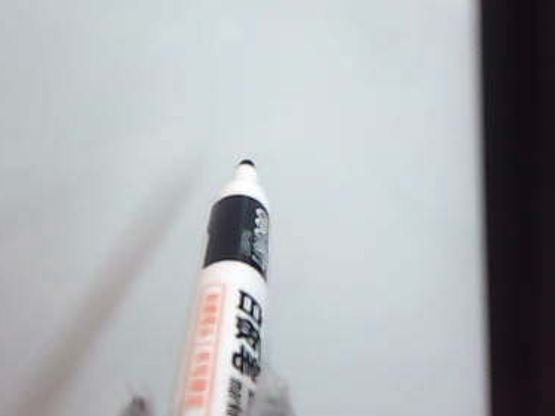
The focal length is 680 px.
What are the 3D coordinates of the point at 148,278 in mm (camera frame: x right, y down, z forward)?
(-51, 28, 271)

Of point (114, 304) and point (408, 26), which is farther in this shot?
point (114, 304)

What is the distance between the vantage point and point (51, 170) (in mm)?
245

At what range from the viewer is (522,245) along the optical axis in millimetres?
264

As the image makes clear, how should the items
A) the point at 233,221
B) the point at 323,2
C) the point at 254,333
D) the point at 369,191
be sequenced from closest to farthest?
the point at 254,333 < the point at 233,221 < the point at 323,2 < the point at 369,191

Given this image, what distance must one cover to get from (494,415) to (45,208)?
0.215 meters

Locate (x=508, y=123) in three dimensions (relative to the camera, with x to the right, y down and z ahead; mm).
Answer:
(82, -30, 241)

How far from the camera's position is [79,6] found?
0.217m

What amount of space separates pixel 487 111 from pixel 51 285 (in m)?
0.178

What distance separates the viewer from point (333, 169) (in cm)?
25.3

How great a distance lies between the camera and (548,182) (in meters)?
0.247

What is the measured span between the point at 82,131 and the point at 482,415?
0.710ft

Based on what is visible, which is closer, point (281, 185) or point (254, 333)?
point (254, 333)

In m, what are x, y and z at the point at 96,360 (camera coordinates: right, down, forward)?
(-0.076, 0.063, 0.289)

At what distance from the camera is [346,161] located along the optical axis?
0.252 meters

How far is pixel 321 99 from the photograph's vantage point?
0.783 feet

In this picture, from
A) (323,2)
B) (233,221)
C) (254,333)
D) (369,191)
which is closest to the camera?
(254,333)

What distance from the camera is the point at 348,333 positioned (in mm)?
291

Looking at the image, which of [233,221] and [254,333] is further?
[233,221]

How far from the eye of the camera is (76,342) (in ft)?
0.931

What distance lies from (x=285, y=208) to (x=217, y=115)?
1.80 inches

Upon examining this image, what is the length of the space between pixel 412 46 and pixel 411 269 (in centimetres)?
9.2
